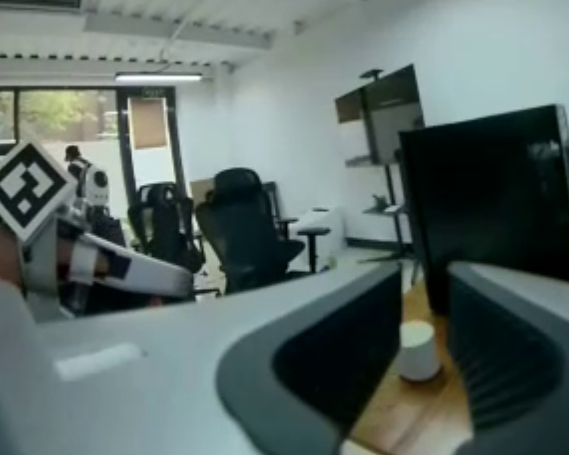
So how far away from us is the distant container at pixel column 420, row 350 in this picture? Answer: It's about 0.53m away.
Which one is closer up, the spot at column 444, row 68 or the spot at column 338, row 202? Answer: The spot at column 444, row 68 is nearer.
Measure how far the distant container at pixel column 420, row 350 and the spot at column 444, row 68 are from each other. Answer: Straight line: 2.26m.
